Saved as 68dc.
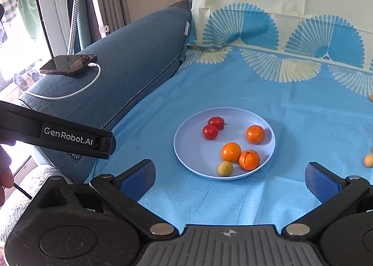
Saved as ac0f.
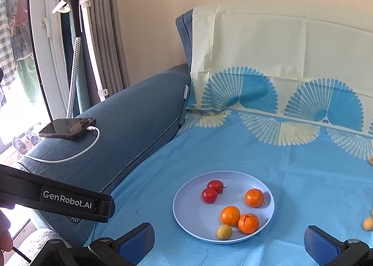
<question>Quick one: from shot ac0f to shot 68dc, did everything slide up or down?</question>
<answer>up</answer>
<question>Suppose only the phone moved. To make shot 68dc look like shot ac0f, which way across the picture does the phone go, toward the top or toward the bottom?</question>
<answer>toward the bottom</answer>
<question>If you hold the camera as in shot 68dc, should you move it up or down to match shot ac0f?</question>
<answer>up</answer>
